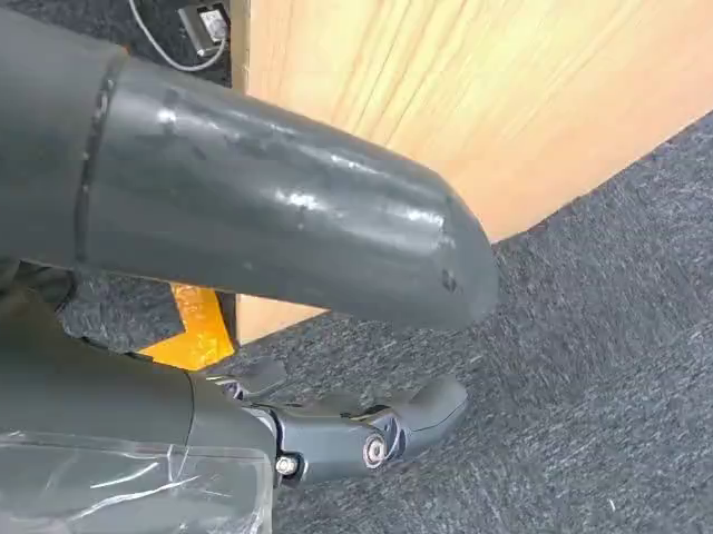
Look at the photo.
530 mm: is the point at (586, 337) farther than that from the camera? Yes.
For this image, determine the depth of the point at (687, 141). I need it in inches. It's about 42.1 in away.
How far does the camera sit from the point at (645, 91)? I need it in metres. Around 0.384 m.
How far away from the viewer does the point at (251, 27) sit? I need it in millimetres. It's roughly 142 mm from the lens.
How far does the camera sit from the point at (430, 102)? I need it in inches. Around 9.6 in.
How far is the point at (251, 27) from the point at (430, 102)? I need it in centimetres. 12.2 cm
